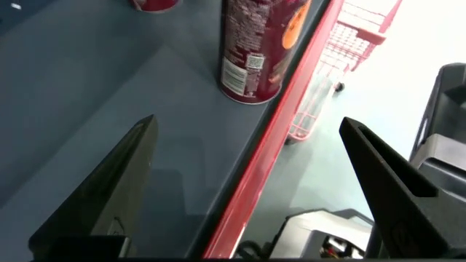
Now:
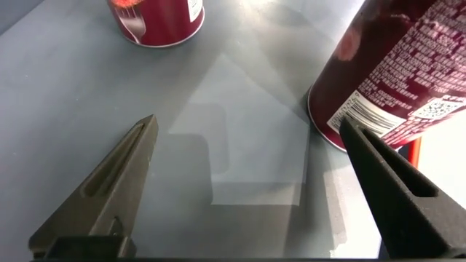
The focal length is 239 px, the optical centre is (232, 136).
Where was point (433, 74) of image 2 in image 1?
[240, 41]
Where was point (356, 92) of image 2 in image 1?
[224, 57]
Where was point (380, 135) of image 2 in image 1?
[243, 84]
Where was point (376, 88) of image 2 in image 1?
[229, 52]
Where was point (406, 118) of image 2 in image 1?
[246, 69]
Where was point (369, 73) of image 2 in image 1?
[224, 43]
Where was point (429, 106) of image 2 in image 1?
[249, 60]
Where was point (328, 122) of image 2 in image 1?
[223, 82]
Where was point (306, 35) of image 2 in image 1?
hidden
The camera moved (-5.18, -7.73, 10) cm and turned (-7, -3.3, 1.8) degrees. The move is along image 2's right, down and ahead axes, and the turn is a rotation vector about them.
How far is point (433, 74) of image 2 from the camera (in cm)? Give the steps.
Same point in image 1: (240, 41)
Lens distortion: small
Without the rotation = (240, 41) rotated by (7, 3.3, -1.8) degrees = (251, 4)
Shift in x = 251 - 433 = -182 px
Pixels from centre = 251 - 232 = 19 px
Depth = (focal length * move right - pixels from centre * move ahead) / shift = (239 * (-5.18) - 19 * 10) / (-182) = (-1238.02 - 190) / (-182) = -1428.02 / (-182) = 7.8 cm
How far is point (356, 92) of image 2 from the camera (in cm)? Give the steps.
Same point in image 1: (224, 57)
Lens distortion: small
Without the rotation = (224, 57) rotated by (7, 3.3, -1.8) degrees = (235, 23)
Shift in x = 235 - 356 = -121 px
Pixels from centre = 235 - 232 = 3 px
Depth = (focal length * move right - pixels from centre * move ahead) / shift = (239 * (-5.18) - 3 * 10) / (-121) = (-1238.02 - 30) / (-121) = -1268.02 / (-121) = 10.5 cm
